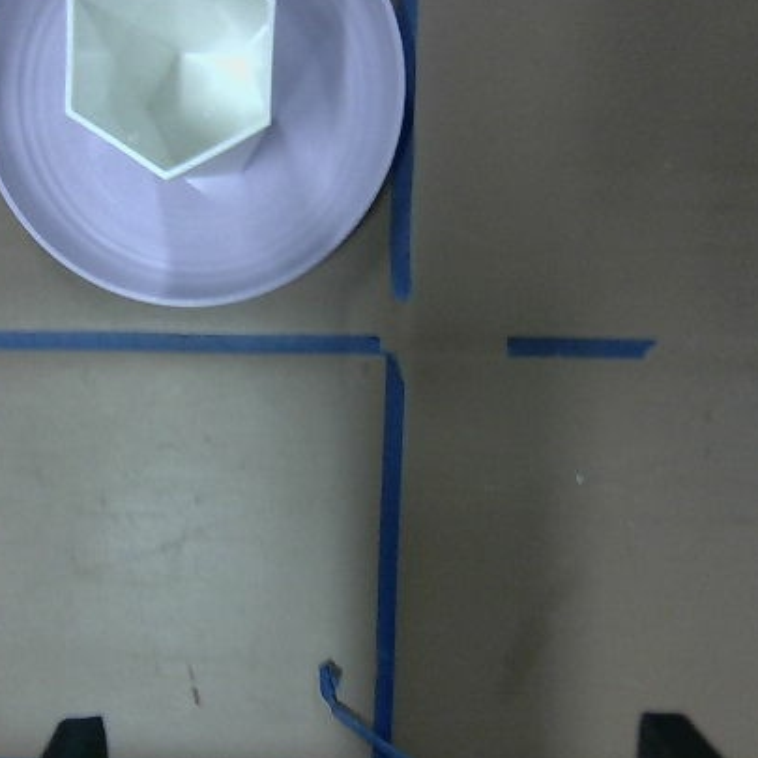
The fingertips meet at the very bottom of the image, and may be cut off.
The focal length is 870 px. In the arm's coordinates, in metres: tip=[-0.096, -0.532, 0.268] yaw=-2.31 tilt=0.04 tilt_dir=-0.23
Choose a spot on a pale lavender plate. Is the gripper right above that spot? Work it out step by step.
Pale lavender plate: pixel (223, 240)
Going straight down, the gripper lands at: (351, 485)
Offset right in the picture ≈ -0.059 m
Offset up in the picture ≈ 0.122 m
Picture right, in the arm's axes = (cos(yaw), sin(yaw)) = (cos(-2.31), sin(-2.31)) = (-0.674, -0.739)
Picture up, in the arm's axes = (-sin(yaw), cos(yaw)) = (0.739, -0.674)
Move = offset right × picture right + offset up × picture up = -0.059 × (-0.674, -0.739) + 0.122 × (0.739, -0.674) = (0.130, -0.039) m
Target = tip + move = (-0.096, -0.532) + (0.130, -0.039) = (0.034, -0.571) m
Distance to move = √(0.130² + (-0.039)²) = 0.136 m
Lined up (within 0.02 m)? 0.136 ≥ 0.02, so no
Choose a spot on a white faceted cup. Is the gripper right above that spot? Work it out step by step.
White faceted cup: pixel (169, 36)
Going straight down, the gripper lands at: (351, 485)
Offset right in the picture ≈ -0.081 m
Offset up in the picture ≈ 0.215 m
Picture right, in the arm's axes = (cos(yaw), sin(yaw)) = (cos(-2.31), sin(-2.31)) = (-0.674, -0.739)
Picture up, in the arm's axes = (-sin(yaw), cos(yaw)) = (0.739, -0.674)
Move = offset right × picture right + offset up × picture up = -0.081 × (-0.674, -0.739) + 0.215 × (0.739, -0.674) = (0.213, -0.085) m
Target = tip + move = (-0.096, -0.532) + (0.213, -0.085) = (0.117, -0.617) m
Distance to move = √(0.213² + (-0.085)²) = 0.229 m
Lined up (within 0.02 m)? 0.229 ≥ 0.02, so no
